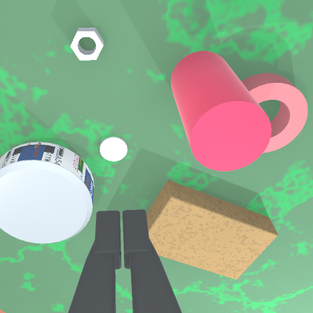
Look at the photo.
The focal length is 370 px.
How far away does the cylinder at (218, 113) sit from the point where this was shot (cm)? 19.6 cm
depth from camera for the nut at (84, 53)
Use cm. 24.9 cm
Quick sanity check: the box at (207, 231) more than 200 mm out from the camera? yes
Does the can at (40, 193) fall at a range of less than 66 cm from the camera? yes
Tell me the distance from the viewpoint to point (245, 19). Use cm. 25.6 cm
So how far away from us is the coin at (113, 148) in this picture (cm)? 29.8 cm
